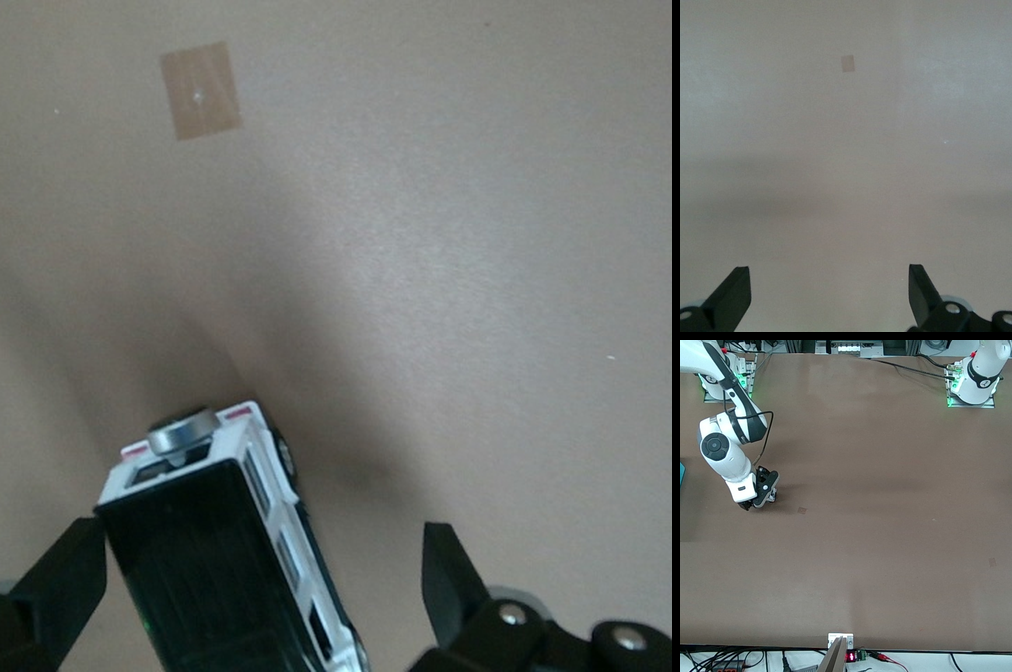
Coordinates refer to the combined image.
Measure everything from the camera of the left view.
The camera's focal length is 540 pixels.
Horizontally, the white jeep toy seen at column 220, row 560 is offset from the gripper to the left.
